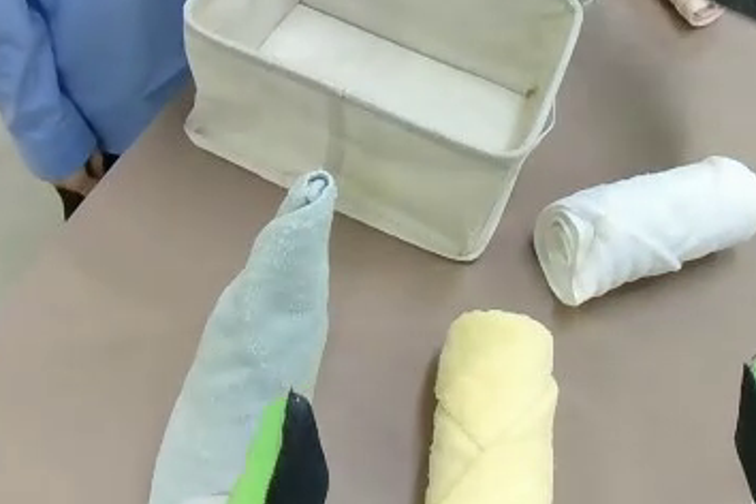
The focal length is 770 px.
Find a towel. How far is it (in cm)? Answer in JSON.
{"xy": [609, 235], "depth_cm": 59.7}
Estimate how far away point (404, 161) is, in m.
0.563
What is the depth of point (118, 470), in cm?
46.8
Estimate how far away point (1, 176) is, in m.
1.534
